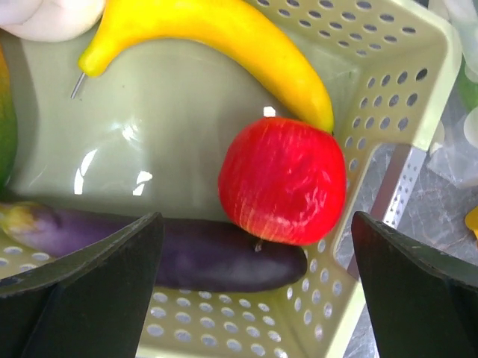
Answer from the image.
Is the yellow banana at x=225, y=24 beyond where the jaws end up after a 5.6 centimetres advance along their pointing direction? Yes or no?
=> Yes
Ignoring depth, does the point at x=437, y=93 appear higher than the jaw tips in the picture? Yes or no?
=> Yes
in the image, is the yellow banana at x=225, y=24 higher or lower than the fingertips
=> Higher
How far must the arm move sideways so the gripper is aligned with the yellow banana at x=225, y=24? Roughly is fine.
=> 2 centimetres to the left
